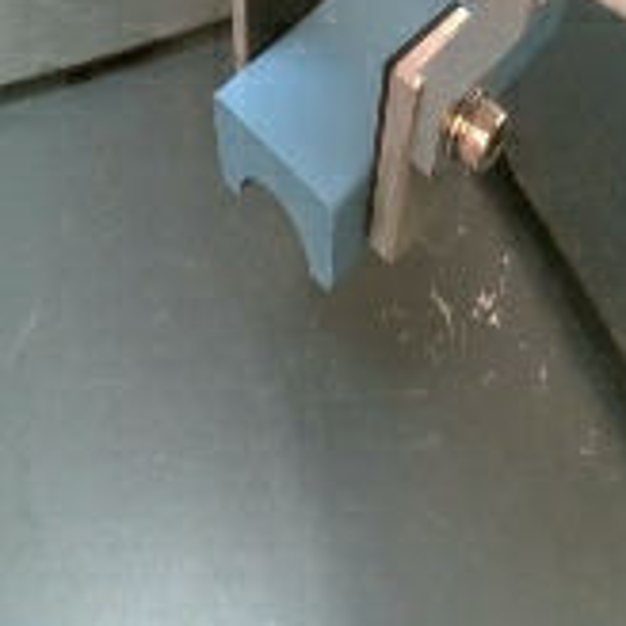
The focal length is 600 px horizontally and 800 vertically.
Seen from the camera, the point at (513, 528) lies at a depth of 17.2 cm.
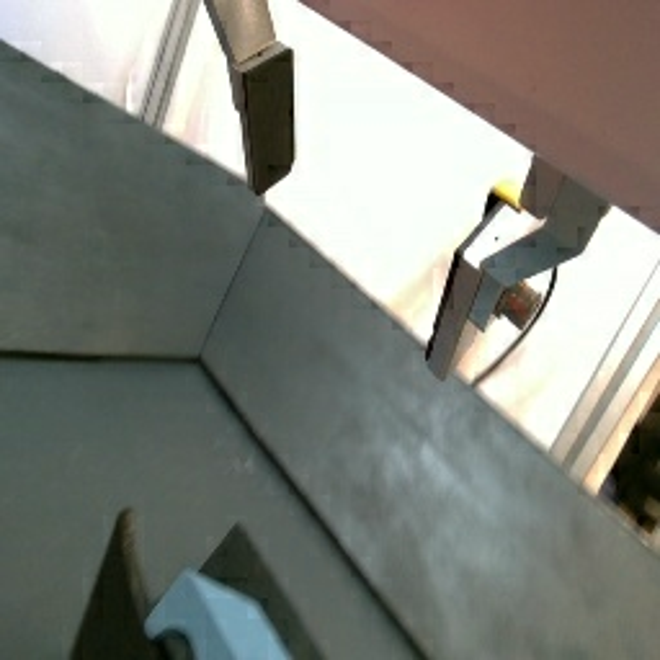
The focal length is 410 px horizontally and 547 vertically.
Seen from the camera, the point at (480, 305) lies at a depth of 11.0 cm.
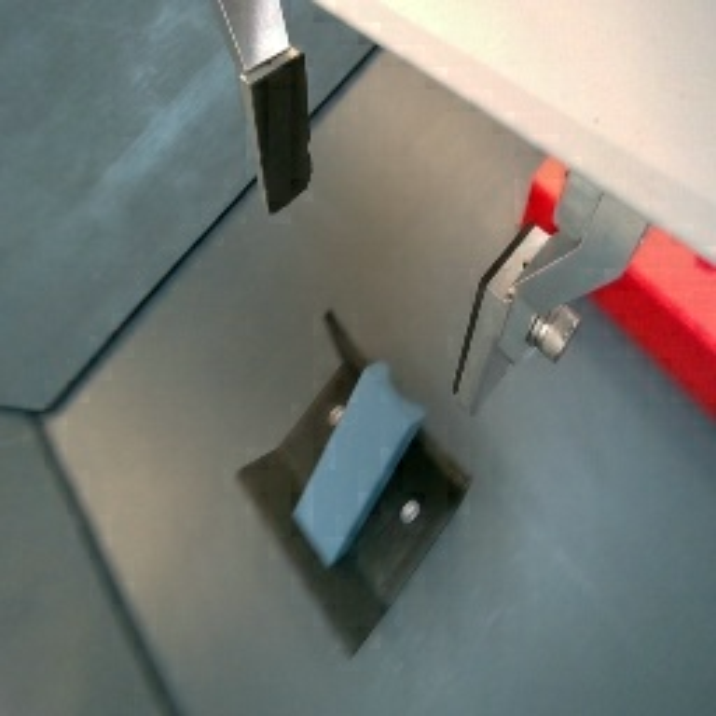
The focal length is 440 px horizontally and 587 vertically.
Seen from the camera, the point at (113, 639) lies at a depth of 31.1 cm.
